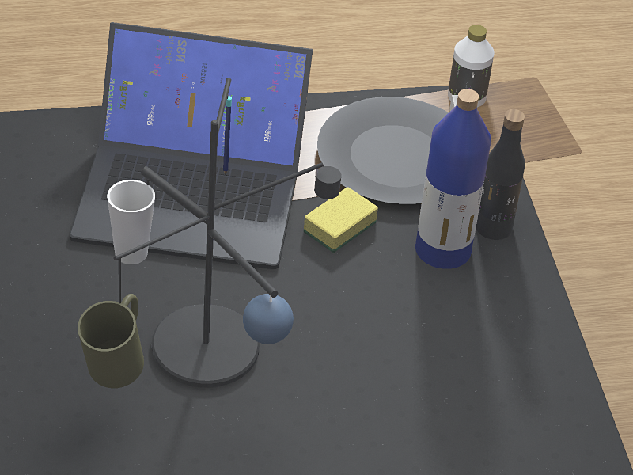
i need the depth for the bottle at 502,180 The z-distance from the camera to the bottle at 502,180 is 2.82 m.
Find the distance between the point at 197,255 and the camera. The range from the camera to the point at 197,255 is 2.82 m.
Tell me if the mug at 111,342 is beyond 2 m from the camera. yes
